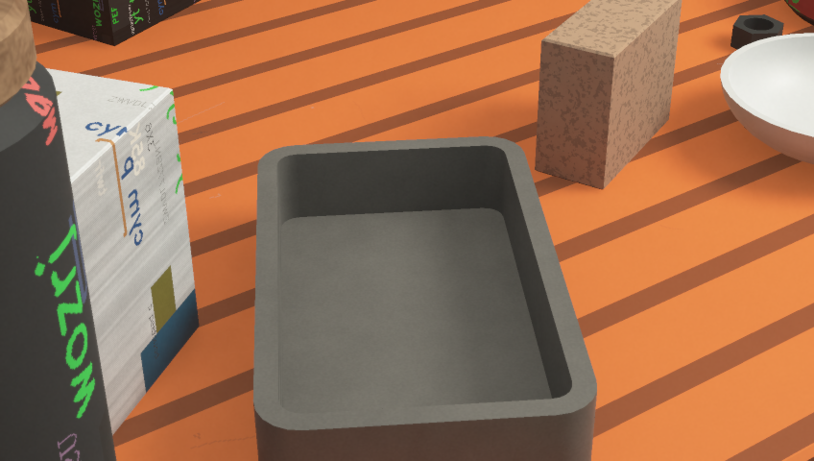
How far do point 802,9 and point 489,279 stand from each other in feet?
0.83

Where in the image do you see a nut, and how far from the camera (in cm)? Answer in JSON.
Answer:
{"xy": [754, 30], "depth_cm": 57.7}

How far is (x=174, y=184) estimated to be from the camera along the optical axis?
1.265 feet

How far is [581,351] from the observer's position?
363mm

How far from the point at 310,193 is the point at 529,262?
0.290 feet

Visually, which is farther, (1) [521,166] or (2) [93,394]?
(1) [521,166]

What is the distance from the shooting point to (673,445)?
37.3 cm

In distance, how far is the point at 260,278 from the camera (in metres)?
0.39

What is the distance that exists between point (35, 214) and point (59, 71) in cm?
13.6

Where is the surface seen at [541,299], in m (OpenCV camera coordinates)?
(0.039, 0.020, 0.394)

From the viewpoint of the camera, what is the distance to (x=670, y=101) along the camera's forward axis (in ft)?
1.72

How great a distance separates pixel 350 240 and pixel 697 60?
0.20m

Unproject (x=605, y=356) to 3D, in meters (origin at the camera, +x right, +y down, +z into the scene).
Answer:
(0.059, 0.038, 0.406)

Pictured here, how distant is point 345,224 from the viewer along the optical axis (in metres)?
0.46

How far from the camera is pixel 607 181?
1.597 feet

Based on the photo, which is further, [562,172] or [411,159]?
[562,172]

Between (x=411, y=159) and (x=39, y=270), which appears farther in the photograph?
(x=411, y=159)

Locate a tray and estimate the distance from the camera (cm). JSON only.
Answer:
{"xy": [413, 308], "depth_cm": 42.2}

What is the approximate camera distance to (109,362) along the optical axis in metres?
0.37
